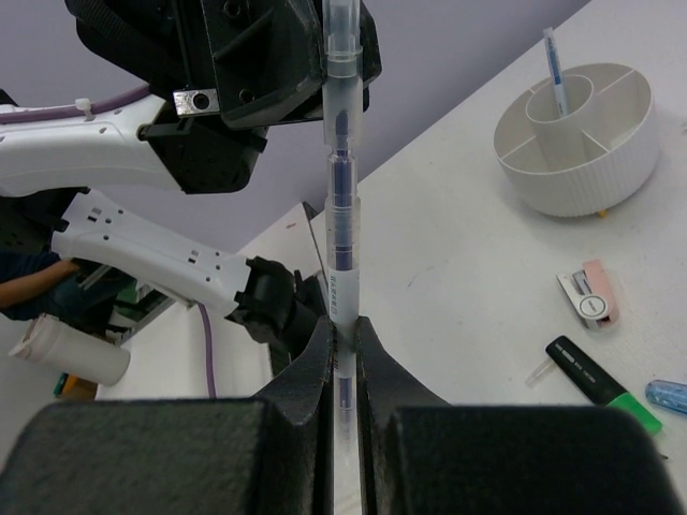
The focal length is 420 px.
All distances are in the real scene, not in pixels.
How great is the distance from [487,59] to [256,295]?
548mm

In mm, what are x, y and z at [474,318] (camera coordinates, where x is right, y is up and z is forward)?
(137, -60, 472)

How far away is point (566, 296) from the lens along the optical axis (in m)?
0.423

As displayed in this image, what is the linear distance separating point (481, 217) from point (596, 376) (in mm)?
245

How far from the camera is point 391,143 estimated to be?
2.493 ft

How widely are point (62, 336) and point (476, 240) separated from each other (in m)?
0.765

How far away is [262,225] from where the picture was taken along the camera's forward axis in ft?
2.676

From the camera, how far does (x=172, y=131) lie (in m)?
0.278

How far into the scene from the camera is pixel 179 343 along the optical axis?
803 mm

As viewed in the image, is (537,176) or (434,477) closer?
(434,477)

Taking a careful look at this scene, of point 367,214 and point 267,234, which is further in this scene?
point 267,234

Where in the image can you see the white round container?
(580, 162)

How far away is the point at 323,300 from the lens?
2.050ft

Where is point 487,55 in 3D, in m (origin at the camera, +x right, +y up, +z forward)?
(0.225, 0.347, 0.695)

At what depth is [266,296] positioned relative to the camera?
495mm

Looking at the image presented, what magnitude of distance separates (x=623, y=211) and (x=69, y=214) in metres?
0.562

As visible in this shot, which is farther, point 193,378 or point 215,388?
point 193,378

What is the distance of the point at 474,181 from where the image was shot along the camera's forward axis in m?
0.580
